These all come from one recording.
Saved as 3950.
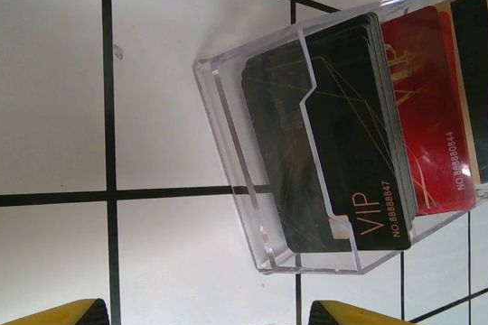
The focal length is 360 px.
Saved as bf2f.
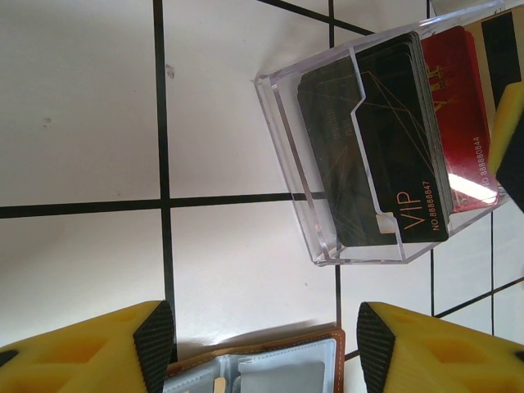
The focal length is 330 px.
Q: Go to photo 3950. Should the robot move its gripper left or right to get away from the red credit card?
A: left
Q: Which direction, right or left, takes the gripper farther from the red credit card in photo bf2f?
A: left
